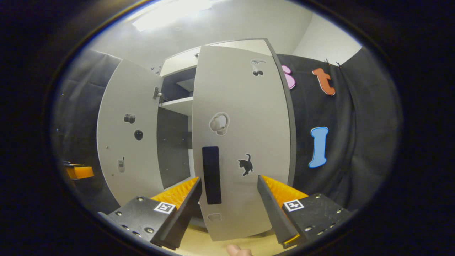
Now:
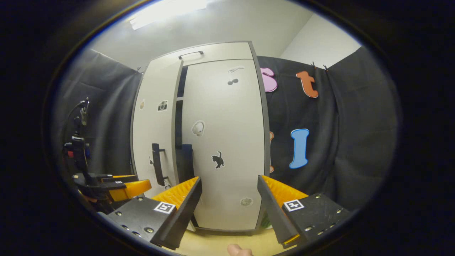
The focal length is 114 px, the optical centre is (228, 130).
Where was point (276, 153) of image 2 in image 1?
[296, 152]
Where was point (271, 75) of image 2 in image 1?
[288, 73]
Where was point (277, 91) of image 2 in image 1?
[296, 88]
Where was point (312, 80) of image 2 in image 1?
[328, 77]
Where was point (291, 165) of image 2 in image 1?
[310, 165]
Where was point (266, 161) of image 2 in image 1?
[292, 159]
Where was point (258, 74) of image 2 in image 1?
[280, 70]
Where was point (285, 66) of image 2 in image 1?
[301, 63]
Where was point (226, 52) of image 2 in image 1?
[244, 49]
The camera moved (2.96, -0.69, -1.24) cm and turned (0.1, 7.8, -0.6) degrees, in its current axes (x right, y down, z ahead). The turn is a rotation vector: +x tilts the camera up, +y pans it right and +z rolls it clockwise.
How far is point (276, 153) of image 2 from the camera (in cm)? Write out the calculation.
Match in image 1: (296, 152)
Lens distortion: too large to triangulate
Depth by eye ~ 70.0 cm
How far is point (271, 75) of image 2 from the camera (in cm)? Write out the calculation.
Match in image 1: (288, 73)
Lens distortion: too large to triangulate
Depth by eye ~ 70.1 cm
